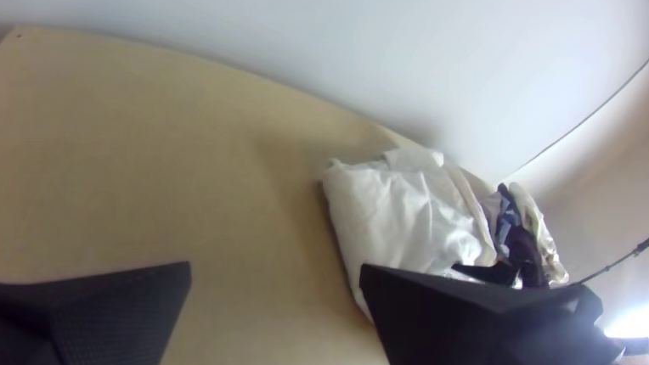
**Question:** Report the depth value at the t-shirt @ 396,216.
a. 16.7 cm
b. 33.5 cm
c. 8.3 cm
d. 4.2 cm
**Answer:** b. 33.5 cm

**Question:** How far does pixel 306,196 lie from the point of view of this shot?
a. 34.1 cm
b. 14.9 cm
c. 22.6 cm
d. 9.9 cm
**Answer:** a. 34.1 cm

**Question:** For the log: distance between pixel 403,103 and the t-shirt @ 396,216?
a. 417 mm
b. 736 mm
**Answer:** a. 417 mm

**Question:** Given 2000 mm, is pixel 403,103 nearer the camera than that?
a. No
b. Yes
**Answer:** b. Yes

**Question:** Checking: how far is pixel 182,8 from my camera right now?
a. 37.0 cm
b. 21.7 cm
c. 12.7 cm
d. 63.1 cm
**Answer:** a. 37.0 cm

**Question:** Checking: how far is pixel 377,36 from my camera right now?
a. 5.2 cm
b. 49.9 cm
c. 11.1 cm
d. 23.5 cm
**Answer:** b. 49.9 cm

